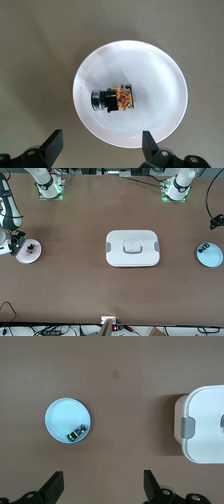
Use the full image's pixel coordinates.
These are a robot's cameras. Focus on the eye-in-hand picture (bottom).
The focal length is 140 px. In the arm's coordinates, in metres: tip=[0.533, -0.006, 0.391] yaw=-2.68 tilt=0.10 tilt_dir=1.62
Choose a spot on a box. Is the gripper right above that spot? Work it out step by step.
Box: at (207, 430)
Where the gripper would land: (114, 419)
Error right in the image ≈ 0.277 m
Error up in the image ≈ -0.013 m
Image right, in the arm's axes = (cos(yaw), sin(yaw)) = (cos(-2.68), sin(-2.68)) = (-0.895, -0.445)
Image up, in the arm's axes = (-sin(yaw), cos(yaw)) = (0.445, -0.895)
Move = error right · image right + error up · image up = 0.277 · (-0.895, -0.445) + (-0.013) · (0.445, -0.895) = (-0.254, -0.112) m
New position = tip + move = (0.533, -0.006) + (-0.254, -0.112) = (0.279, -0.118) m
Distance to move = √((-0.254)² + (-0.112)²) = 0.278 m
Lined up (within 0.02 m)? 0.278 ≥ 0.02, so no
